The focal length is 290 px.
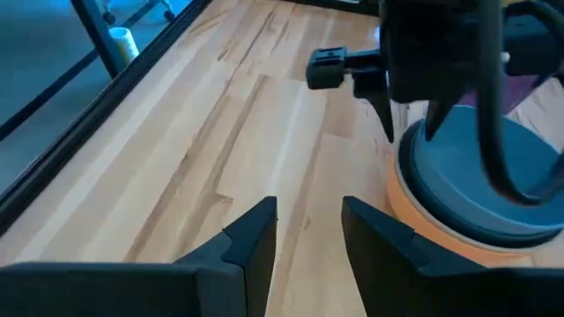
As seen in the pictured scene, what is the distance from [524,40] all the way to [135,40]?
227.7 centimetres

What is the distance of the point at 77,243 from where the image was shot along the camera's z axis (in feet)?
1.033

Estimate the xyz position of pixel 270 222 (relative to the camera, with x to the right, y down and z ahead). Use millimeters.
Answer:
(-4, 18, 83)

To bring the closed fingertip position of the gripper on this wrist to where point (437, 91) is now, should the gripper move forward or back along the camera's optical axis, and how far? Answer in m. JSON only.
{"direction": "forward", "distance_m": 0.076}

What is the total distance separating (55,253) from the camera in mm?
308

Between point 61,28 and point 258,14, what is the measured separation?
2.023m

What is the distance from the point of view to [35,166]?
1.154 feet

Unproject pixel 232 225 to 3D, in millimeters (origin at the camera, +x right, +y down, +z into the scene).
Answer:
(-15, 18, 79)

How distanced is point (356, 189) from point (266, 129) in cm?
15.8

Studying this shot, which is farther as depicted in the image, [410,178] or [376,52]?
[410,178]

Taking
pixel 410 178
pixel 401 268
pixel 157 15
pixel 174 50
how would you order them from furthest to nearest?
pixel 157 15
pixel 174 50
pixel 410 178
pixel 401 268

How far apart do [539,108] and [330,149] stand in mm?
379

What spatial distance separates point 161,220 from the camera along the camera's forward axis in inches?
13.18

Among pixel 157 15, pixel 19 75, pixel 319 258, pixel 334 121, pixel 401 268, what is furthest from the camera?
pixel 157 15

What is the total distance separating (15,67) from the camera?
5.404 feet

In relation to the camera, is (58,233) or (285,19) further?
(285,19)

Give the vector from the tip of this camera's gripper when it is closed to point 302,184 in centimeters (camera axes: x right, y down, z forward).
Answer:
(1.3, 1.0, 26.1)

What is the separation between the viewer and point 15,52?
1.731m

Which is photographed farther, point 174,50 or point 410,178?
point 174,50

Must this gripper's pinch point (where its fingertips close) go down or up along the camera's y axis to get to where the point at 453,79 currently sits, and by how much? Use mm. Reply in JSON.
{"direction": "up", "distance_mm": 71}

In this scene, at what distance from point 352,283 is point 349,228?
0.768 ft

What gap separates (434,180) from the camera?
0.858ft

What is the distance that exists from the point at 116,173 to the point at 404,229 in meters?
0.388

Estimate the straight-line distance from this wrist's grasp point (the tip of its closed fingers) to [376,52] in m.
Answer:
0.185

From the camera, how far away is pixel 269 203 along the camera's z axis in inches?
3.86

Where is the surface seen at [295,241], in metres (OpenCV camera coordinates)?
(0.013, 0.091, 0.324)

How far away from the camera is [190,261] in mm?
61
